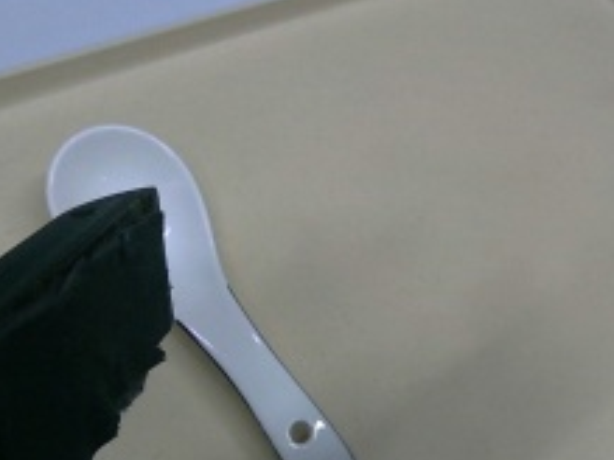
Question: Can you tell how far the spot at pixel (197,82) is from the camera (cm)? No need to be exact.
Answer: 26cm

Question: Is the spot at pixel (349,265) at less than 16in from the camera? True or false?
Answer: true

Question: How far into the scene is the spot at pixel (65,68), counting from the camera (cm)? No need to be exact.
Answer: 25cm

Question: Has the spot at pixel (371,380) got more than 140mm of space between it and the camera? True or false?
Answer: true

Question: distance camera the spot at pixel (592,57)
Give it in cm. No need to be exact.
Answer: 30cm

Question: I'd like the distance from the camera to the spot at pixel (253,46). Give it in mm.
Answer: 274mm

